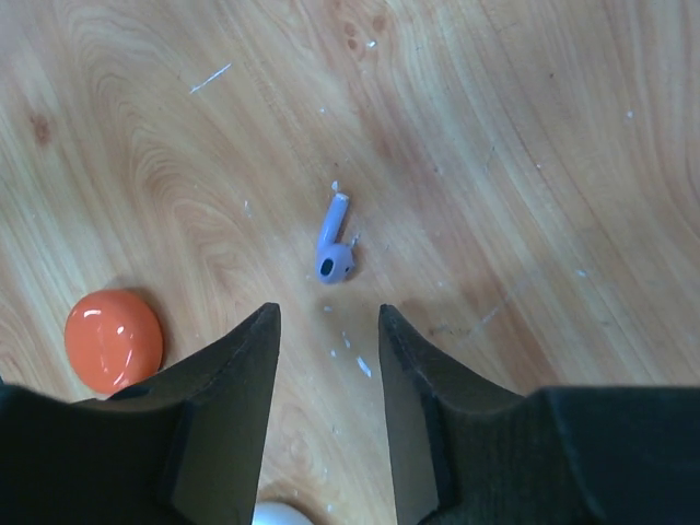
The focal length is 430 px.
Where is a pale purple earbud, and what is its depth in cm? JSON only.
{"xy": [334, 259], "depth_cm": 15.0}
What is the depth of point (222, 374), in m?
0.086
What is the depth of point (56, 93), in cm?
20.6
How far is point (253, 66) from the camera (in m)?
0.167
